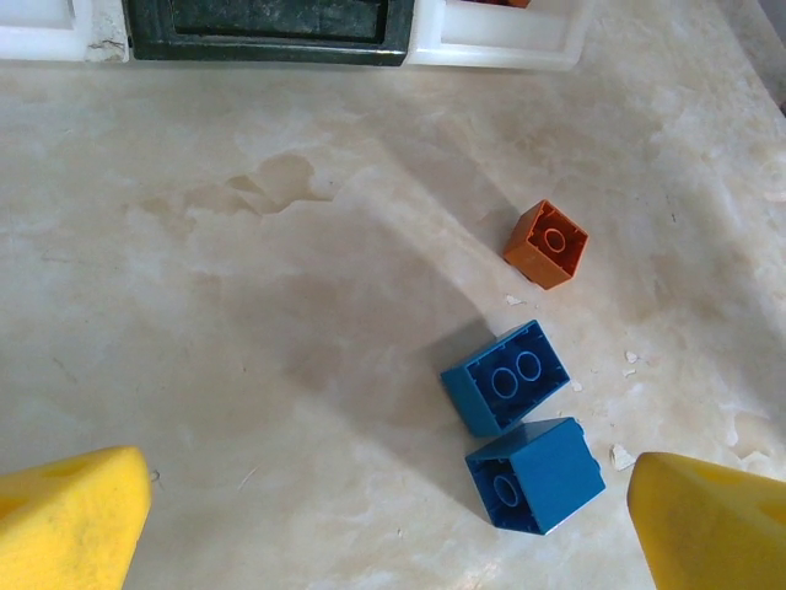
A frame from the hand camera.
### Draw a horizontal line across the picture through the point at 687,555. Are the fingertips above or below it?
The fingertips appear above the point at 687,555 in the picture.

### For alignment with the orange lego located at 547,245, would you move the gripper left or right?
My answer: right.

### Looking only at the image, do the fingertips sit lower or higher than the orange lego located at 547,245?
In the image, the fingertips appear lower than the orange lego located at 547,245.

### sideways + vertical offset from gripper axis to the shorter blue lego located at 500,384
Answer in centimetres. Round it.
To line the gripper up with the shorter blue lego located at 500,384 in its own frame, it should move 5 centimetres to the right and 5 centimetres down.

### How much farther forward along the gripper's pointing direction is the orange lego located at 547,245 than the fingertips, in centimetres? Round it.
16 centimetres ahead.

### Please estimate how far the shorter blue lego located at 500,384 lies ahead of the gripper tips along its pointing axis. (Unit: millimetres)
Approximately 102 millimetres.

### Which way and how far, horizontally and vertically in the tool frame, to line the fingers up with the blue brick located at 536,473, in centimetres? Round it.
In the end effector's frame, pointing the fingers straight at the blue brick located at 536,473 calls for a shift of 6 centimetres to the right and 7 centimetres down.

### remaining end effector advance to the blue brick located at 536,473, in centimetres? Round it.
Around 7 centimetres forward.

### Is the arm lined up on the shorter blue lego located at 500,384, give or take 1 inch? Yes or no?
no

